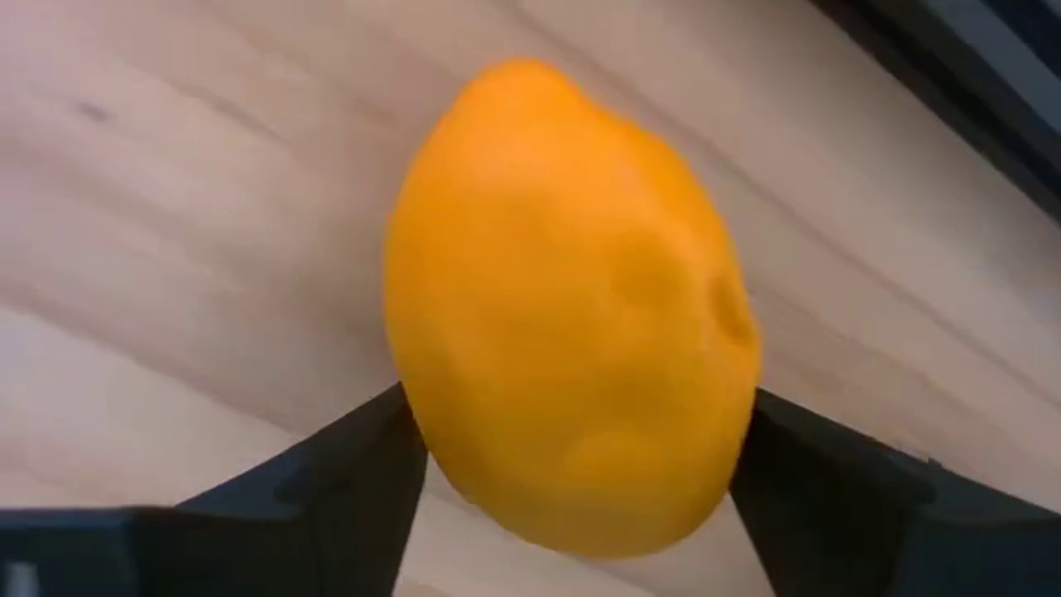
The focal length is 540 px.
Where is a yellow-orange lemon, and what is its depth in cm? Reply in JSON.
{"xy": [571, 315], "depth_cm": 7.5}
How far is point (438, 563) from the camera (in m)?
0.14
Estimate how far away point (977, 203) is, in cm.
13.3
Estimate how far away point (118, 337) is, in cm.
11.3
